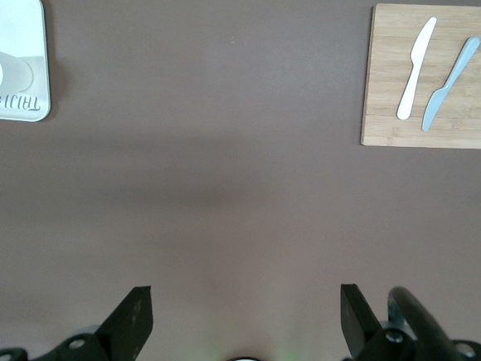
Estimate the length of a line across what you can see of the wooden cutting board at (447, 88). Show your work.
Real span ~ 24.0 cm
Endpoints: (446, 146), (450, 5)
Span in the image = sqrt((450 - 446)**2 + (146 - 5)**2) = 141 px
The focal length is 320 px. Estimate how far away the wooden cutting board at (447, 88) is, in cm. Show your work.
Distance = focal length * real span / span in the image = 320 * 24.0 / 141 = 54.5 cm
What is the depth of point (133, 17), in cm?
54.3
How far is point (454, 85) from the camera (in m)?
0.56
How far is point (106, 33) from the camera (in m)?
0.55
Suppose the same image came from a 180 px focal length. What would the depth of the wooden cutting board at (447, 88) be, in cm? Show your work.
Distance = focal length * real span / span in the image = 180 * 24.0 / 141 = 30.6 cm
